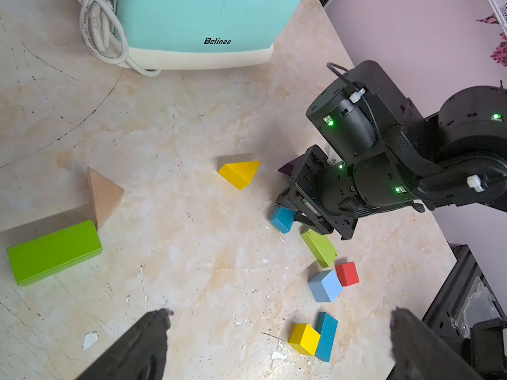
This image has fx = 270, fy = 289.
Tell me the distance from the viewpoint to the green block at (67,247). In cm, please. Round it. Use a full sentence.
The green block at (67,247) lies at roughly 24 centimeters from the camera.

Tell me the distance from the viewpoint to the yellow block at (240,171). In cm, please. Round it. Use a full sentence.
The yellow block at (240,171) lies at roughly 36 centimeters from the camera.

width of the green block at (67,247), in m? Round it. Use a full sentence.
To grasp the green block at (67,247), the gripper must open about 0.03 meters.

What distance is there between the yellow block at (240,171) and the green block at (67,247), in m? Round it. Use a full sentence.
The Euclidean distance from the yellow block at (240,171) to the green block at (67,247) measures 0.20 meters.

